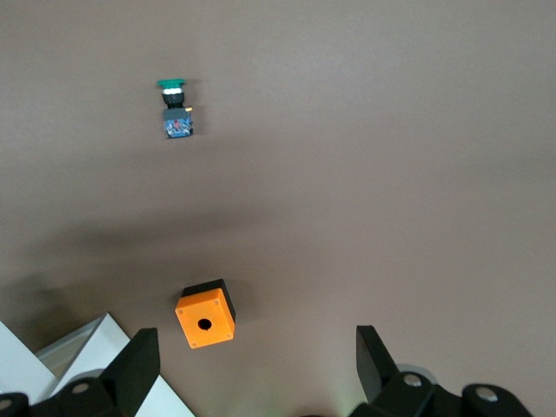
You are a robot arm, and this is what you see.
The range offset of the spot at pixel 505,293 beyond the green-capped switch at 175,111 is 0.147 meters.
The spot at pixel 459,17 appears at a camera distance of 0.468 meters.
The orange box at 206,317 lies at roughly 0.526 meters from the camera.
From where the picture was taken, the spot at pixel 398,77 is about 0.489 meters away.
